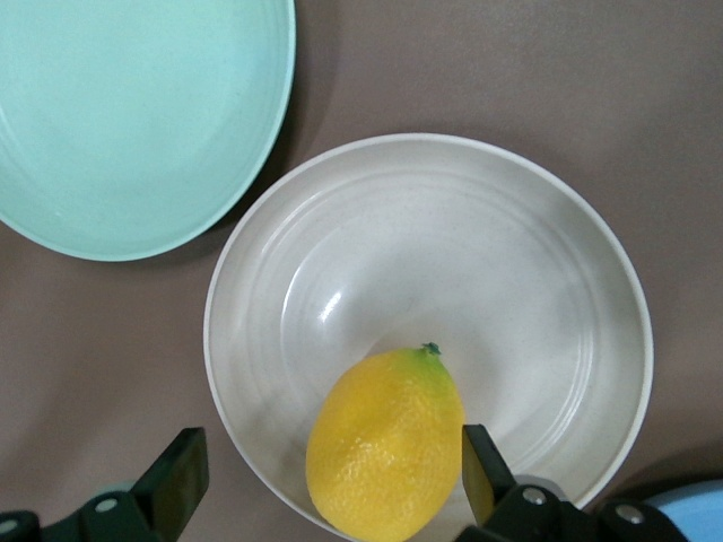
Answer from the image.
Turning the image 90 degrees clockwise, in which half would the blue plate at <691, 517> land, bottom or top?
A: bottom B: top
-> A
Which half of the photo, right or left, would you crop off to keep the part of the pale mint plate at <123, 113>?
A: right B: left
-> A
